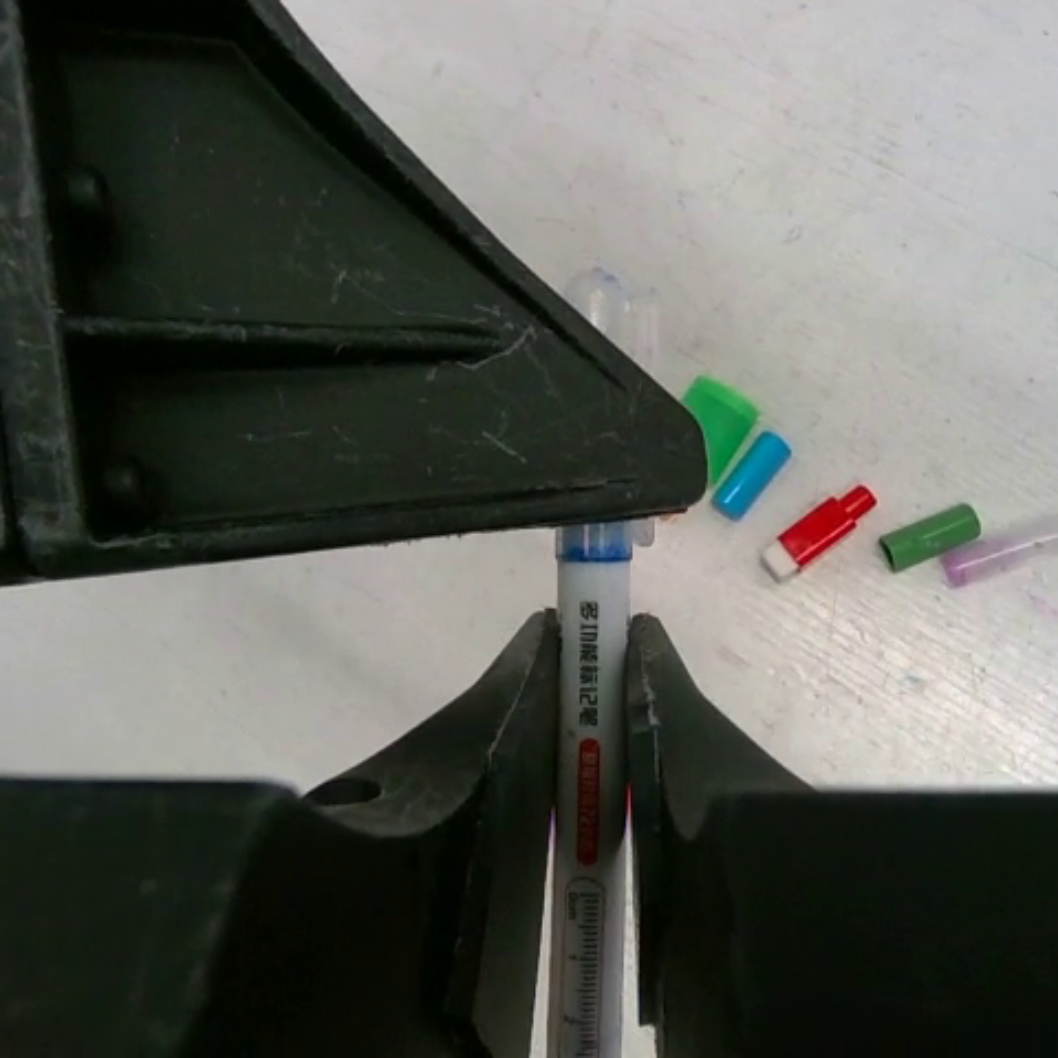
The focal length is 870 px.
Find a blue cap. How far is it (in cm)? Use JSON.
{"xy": [768, 457], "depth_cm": 29.2}
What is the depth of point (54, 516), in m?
0.080
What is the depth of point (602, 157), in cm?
33.4
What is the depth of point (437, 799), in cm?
7.3
